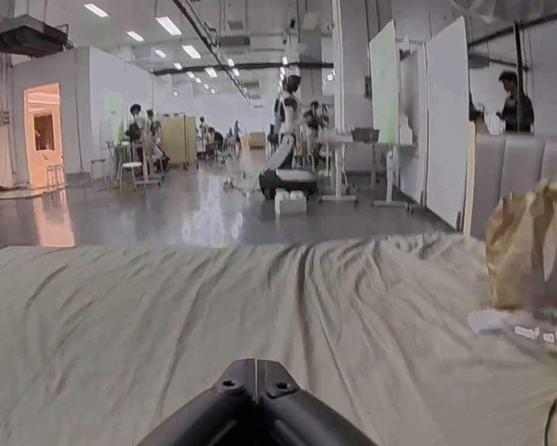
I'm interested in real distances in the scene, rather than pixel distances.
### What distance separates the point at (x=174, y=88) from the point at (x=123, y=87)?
Around 1.29 metres.

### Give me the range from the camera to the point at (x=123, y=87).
Around 6.86 metres.

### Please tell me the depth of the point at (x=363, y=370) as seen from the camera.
Around 0.47 metres.

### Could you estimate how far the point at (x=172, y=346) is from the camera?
Around 0.52 metres.

